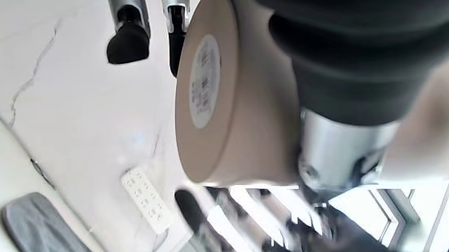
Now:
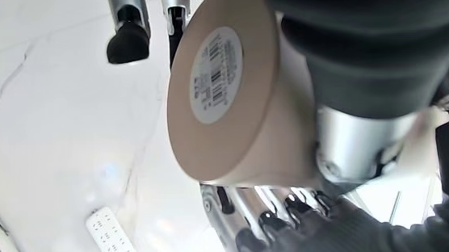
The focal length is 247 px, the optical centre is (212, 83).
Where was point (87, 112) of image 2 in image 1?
[115, 83]
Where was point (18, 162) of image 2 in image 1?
[58, 128]
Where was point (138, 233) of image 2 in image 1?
[166, 190]
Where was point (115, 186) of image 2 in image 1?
[144, 150]
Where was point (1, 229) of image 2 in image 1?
[49, 185]
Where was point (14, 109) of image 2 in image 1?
[50, 81]
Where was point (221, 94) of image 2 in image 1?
moved
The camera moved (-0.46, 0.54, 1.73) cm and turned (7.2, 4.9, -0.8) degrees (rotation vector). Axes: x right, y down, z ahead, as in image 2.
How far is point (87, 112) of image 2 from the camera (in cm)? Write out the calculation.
In image 1: (115, 83)
Lens distortion: small
Without the rotation = (115, 83) rotated by (-7.2, -4.9, 0.8) degrees = (89, 113)
Disparity in x = 89 - 87 = 2 px, too small to triangulate
Depth by eye ≈ 78.9 cm
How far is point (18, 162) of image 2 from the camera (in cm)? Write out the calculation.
In image 1: (58, 128)
Lens distortion: small
Without the rotation = (58, 128) rotated by (-7.2, -4.9, 0.8) degrees = (20, 162)
Disparity in x = 20 - 18 = 2 px, too small to triangulate
Depth by eye ≈ 66.5 cm
